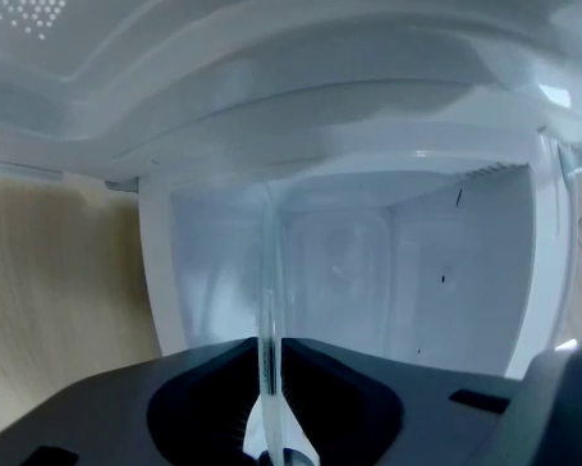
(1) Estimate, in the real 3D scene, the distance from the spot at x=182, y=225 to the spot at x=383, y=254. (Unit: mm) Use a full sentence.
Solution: The distance from the spot at x=182, y=225 to the spot at x=383, y=254 is 296 mm.
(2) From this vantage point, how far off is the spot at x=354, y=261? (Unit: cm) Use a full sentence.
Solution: The spot at x=354, y=261 appears at a camera distance of 32.8 cm.
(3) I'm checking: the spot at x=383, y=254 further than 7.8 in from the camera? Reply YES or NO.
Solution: YES
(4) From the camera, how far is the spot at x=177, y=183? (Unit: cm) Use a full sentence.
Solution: The depth of the spot at x=177, y=183 is 9.9 cm.
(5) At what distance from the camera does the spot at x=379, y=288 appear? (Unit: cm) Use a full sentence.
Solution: The camera is separated from the spot at x=379, y=288 by 31.4 cm.
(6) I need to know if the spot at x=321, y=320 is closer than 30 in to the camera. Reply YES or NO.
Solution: YES
